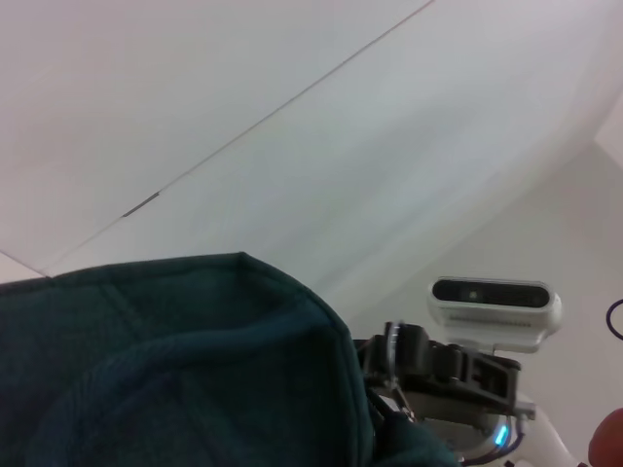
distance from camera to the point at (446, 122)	37.0 inches
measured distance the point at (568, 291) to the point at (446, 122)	38.6 inches
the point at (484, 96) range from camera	37.6 inches
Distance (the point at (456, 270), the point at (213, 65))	51.6 inches
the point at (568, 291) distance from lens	66.8 inches
